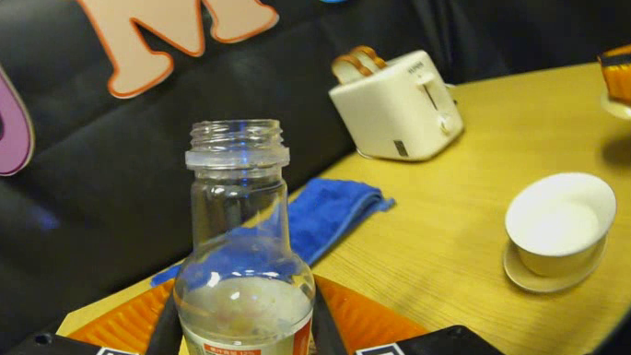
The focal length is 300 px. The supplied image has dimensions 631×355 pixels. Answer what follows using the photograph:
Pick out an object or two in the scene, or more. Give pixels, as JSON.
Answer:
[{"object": "teacup", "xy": [560, 221]}, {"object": "table", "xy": [449, 248]}, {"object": "water bottle", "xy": [244, 296]}]

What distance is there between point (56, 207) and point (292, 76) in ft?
1.632

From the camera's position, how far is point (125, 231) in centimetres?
41.9

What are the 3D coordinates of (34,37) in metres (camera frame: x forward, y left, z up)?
(0.266, 0.457, 0.267)

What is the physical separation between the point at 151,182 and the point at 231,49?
0.286m

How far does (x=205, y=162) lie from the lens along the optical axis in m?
0.097

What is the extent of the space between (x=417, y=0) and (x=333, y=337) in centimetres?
66.2

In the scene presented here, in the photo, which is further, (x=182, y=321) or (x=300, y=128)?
(x=300, y=128)

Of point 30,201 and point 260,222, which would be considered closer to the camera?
point 260,222

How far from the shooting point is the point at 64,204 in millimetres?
363

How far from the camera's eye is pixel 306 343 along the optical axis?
11.8cm

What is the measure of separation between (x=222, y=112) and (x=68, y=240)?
1.268ft

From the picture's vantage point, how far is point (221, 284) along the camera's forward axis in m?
0.102

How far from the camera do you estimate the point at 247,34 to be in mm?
434

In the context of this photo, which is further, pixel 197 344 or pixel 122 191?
pixel 122 191

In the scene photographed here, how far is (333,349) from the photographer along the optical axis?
89mm

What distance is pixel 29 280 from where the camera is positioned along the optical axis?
347mm

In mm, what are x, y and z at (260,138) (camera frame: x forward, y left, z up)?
(103, 20, 16)
